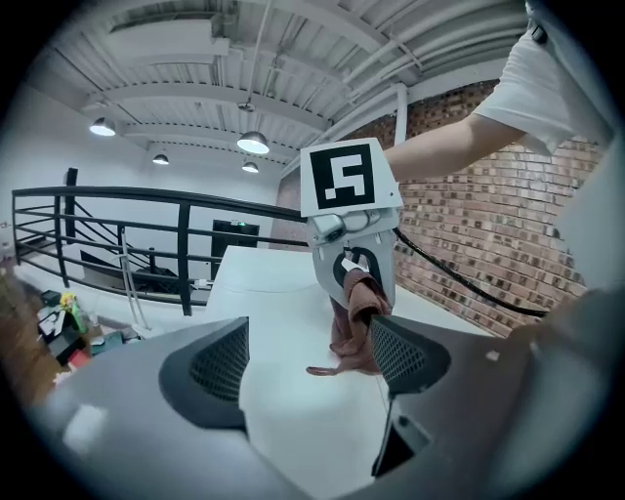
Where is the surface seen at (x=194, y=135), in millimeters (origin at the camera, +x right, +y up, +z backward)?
(-3137, 3000, -2765)

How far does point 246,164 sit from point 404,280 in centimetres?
480.1

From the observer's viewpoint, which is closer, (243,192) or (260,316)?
(260,316)

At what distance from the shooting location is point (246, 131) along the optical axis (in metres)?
3.13

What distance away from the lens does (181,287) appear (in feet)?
2.64

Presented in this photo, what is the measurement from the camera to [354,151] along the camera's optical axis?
0.12 meters

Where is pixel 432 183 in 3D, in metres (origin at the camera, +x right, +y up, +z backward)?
(0.944, 0.502, -0.921)

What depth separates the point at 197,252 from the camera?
4669mm

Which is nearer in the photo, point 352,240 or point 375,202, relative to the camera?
point 375,202

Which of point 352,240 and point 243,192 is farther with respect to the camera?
point 243,192

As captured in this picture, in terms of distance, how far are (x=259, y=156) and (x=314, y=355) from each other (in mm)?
6185

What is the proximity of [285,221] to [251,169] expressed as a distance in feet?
6.40

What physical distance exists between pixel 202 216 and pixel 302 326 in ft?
20.00

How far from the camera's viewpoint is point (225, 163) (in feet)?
14.72

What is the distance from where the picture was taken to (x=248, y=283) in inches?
13.54

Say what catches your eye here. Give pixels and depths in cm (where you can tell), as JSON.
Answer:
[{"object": "bench", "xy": [274, 293], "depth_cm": 32.8}, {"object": "cloth", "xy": [353, 328]}]

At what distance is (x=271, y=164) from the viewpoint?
17.111ft

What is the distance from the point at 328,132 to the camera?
217.8cm
